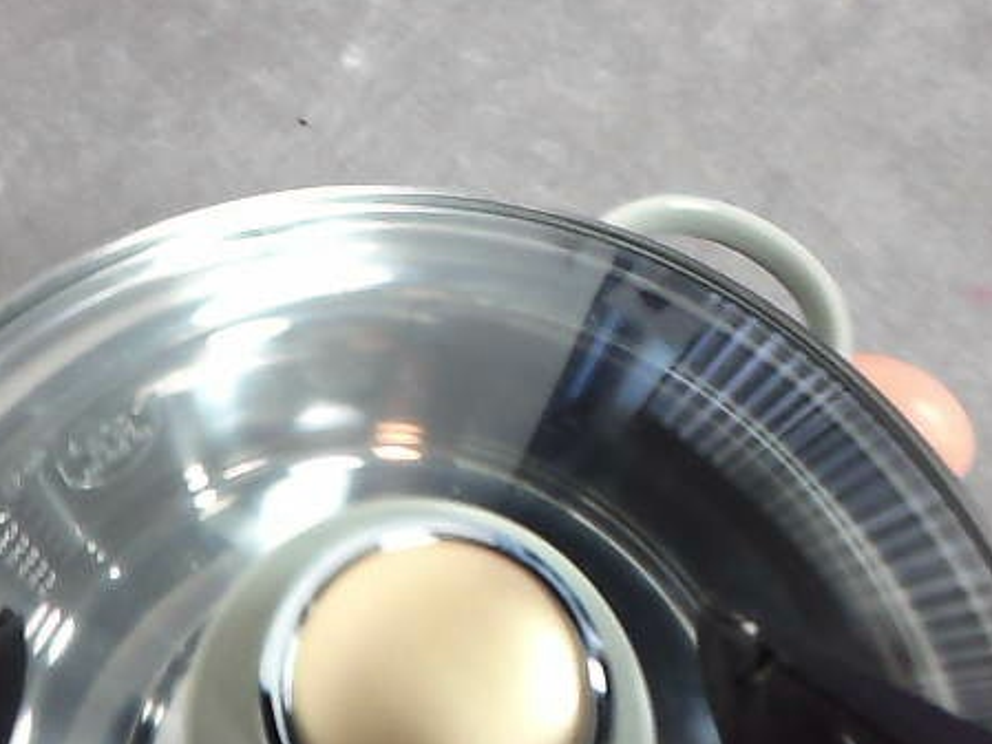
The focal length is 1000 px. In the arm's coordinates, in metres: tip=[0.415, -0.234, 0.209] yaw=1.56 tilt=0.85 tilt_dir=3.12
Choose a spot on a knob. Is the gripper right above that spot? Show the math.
Knob: at (438, 718)
Going straight down, the gripper lands at: (362, 638)
Offset right in the image ≈ 0.010 m
Offset up in the image ≈ -0.010 m
Image right, in the arm's axes = (cos(yaw), sin(yaw)) = (cos(1.56), sin(1.56)) = (0.011, 1.000)
Image up, in the arm's axes = (-sin(yaw), cos(yaw)) = (-1.000, 0.011)
Move = offset right × image right + offset up × image up = 0.010 × (0.011, 1.000) + (-0.010) × (-1.000, 0.011) = (0.010, 0.010) m
Target = tip + move = (0.415, -0.234) + (0.010, 0.010) = (0.425, -0.224) m
Length of the move = √(0.010² + 0.010²) = 0.014 m
Lined up (within 0.02 m)? 0.014 < 0.02, so yes
